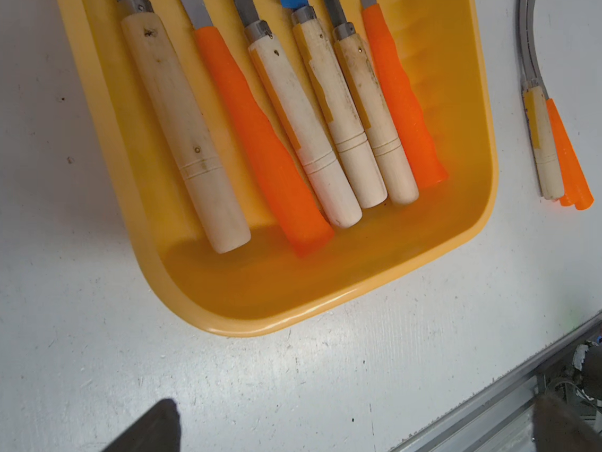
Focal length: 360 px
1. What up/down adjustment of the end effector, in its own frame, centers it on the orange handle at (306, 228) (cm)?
Down by 3.5 centimeters.
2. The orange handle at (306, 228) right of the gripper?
No.
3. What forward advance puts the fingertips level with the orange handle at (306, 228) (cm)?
13.9 centimeters.
